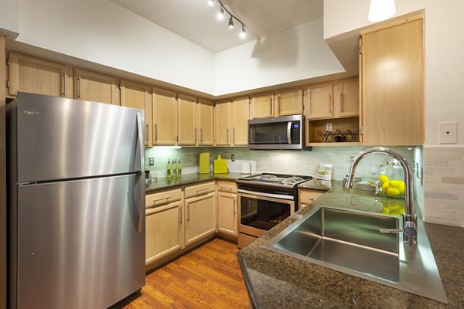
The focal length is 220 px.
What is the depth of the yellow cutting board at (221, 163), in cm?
338.1
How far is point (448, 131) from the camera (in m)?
1.076
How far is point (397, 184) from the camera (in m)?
1.627
